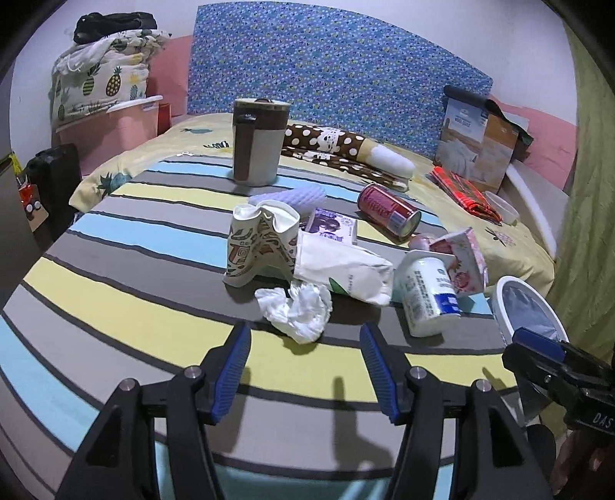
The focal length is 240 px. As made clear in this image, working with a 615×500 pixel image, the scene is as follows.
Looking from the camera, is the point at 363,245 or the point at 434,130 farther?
the point at 434,130

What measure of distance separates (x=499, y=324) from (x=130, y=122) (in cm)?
127.5

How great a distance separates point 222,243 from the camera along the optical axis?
23.8 cm

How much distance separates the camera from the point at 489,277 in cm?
60.8

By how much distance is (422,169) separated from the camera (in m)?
1.05

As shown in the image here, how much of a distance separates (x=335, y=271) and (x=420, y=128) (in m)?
1.53

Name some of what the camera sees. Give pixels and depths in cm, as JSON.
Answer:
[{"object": "striped mat", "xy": [115, 292], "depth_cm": 16.1}, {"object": "crumpled tissue", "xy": [296, 308], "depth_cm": 15.0}]

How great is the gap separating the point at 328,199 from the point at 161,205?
248 millimetres

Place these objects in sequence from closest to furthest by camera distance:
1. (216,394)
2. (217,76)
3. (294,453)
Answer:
1. (216,394)
2. (294,453)
3. (217,76)

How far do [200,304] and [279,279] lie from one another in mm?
75

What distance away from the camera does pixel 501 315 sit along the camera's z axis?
0.23m

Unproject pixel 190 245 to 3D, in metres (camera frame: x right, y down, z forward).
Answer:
(-0.117, -0.020, 0.225)

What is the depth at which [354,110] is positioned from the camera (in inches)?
45.88

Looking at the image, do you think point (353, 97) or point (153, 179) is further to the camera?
point (353, 97)

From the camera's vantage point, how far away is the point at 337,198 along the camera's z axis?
14.60 inches

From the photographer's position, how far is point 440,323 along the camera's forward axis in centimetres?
17.0

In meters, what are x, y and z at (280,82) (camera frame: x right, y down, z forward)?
(-0.134, -1.053, 1.060)

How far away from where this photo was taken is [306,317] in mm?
154
